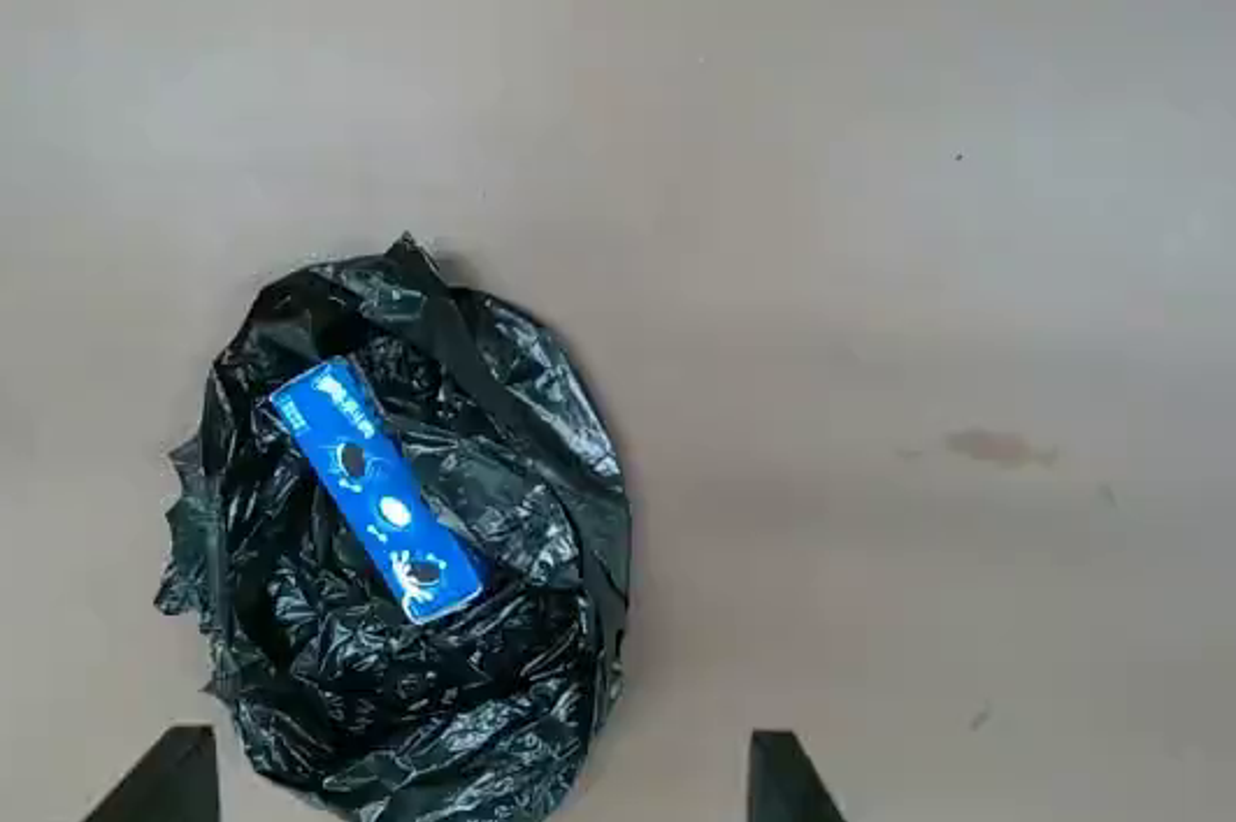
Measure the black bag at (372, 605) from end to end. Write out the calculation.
Real span ≈ 36.4 cm
Edges: (264, 777), (549, 328)
Span in the image = √((549 − 264)² + (777 − 328)²) = 532 px
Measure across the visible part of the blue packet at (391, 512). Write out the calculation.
Real span ≈ 17.7 cm
Edges: (305, 374), (453, 610)
Span in the image = √((453 − 305)² + (610 − 374)²) = 279 px
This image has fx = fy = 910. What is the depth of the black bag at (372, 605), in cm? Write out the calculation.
Distance = focal length × real span ÷ span in the image = 910 × 36.4 ÷ 532 = 62.3 cm
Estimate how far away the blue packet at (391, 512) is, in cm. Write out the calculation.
Distance = focal length × real span ÷ span in the image = 910 × 17.7 ÷ 279 = 57.7 cm
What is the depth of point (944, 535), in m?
0.62
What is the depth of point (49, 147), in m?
0.58
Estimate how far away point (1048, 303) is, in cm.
58.3
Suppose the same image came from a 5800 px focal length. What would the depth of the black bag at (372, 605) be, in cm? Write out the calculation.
Distance = focal length × real span ÷ span in the image = 5800 × 36.4 ÷ 532 = 396.8 cm
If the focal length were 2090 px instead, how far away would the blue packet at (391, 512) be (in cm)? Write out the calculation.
Distance = focal length × real span ÷ span in the image = 2090 × 17.7 ÷ 279 = 132.6 cm
